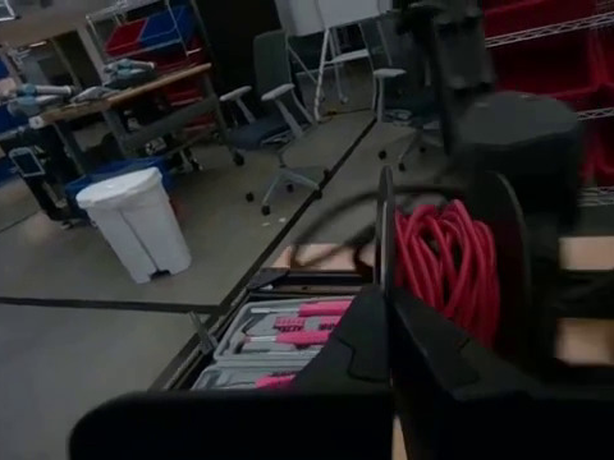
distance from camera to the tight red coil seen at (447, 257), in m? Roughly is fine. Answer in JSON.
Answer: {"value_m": 0.13}
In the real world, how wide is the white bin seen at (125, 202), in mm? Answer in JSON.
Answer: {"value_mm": 390}
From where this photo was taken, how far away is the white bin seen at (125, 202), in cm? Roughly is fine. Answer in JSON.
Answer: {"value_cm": 226}
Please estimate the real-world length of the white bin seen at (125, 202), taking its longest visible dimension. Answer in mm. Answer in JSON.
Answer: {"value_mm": 619}
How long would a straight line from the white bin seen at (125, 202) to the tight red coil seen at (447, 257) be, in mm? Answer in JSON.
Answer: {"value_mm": 2495}
